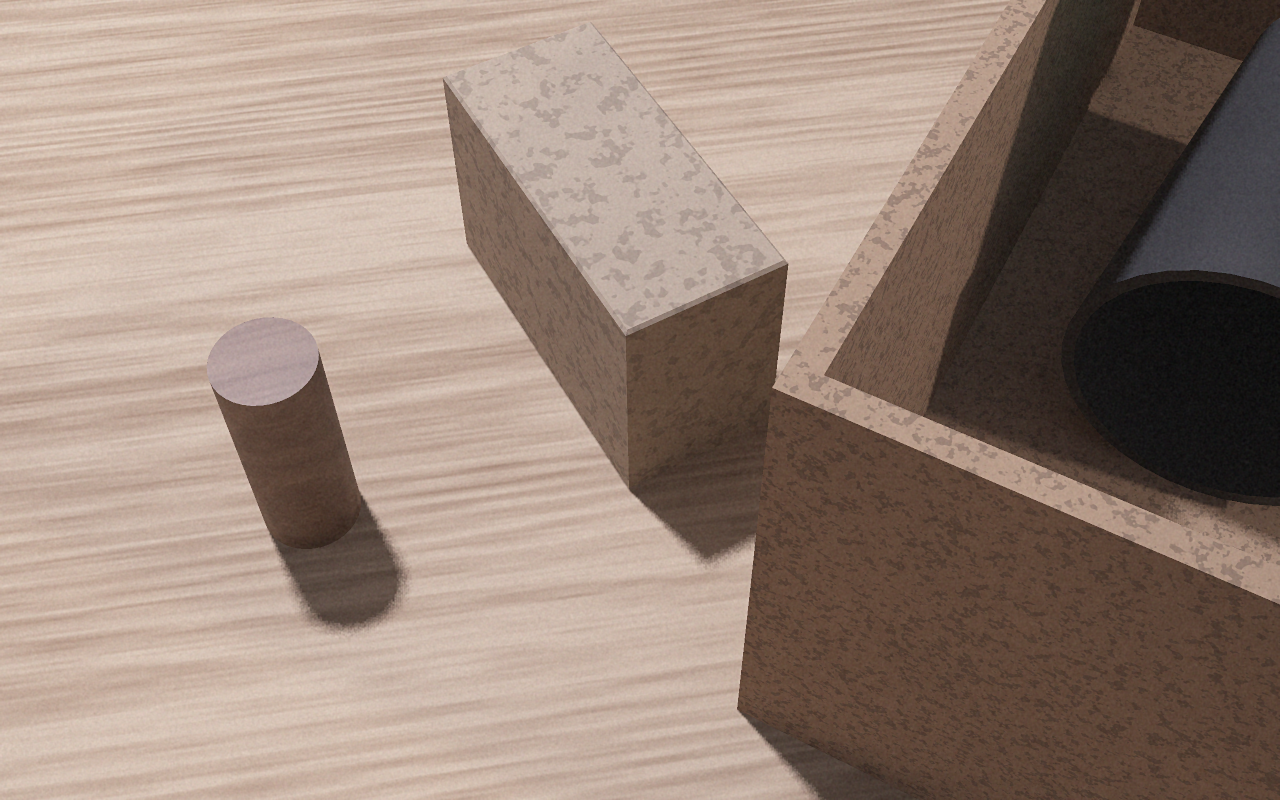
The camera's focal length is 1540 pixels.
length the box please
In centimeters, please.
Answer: roughly 10.9 cm
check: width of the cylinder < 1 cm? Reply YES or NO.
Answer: NO
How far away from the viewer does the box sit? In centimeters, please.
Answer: roughly 33.5 cm
